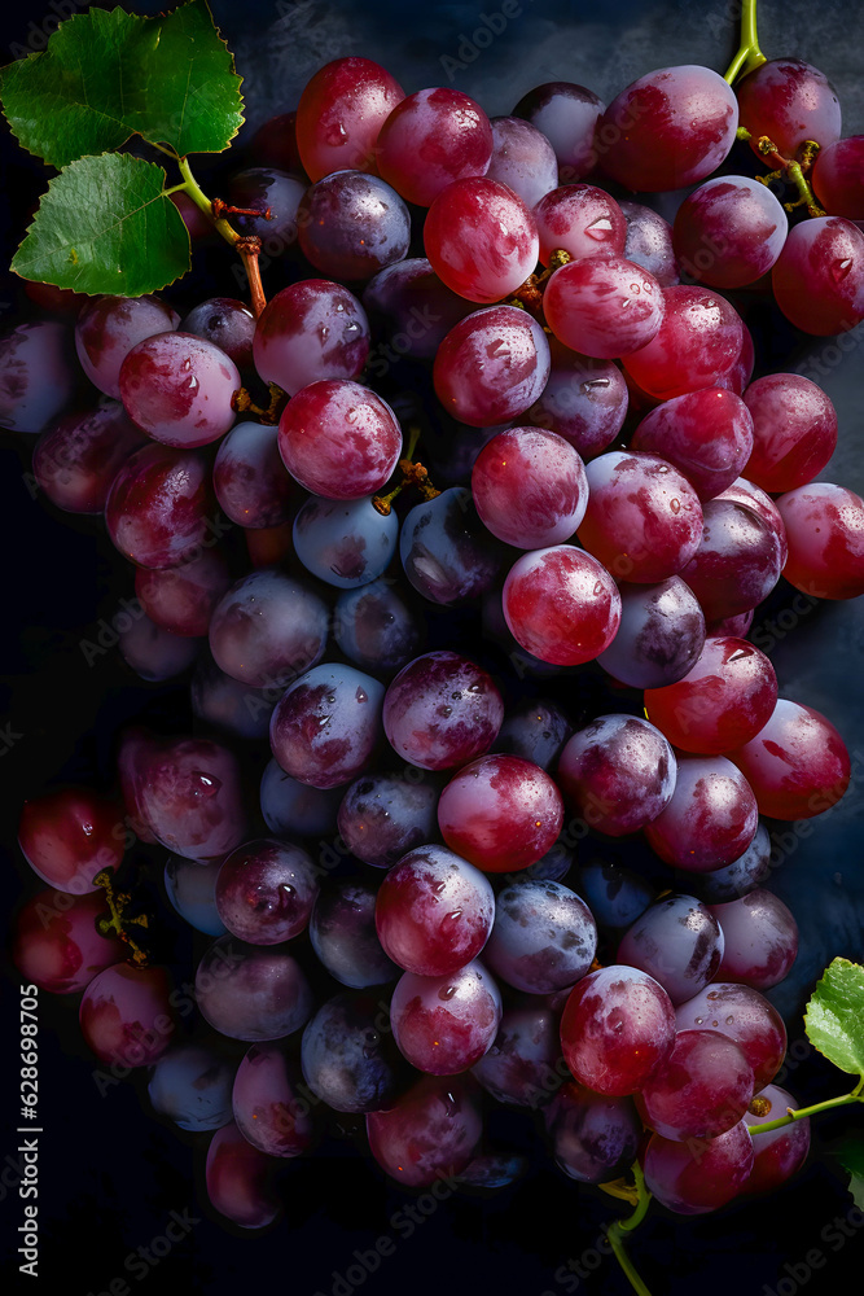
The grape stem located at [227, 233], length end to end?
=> ~34 mm.
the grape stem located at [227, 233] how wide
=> ~3 mm.
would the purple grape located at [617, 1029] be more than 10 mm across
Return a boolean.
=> True
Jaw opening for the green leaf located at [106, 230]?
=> ~27 mm.
